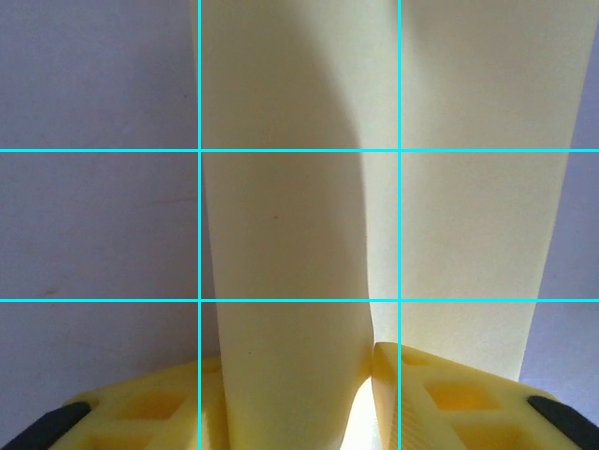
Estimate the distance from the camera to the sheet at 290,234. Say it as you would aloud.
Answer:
Six centimetres
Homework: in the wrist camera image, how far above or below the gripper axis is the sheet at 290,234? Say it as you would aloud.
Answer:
Up: four centimetres
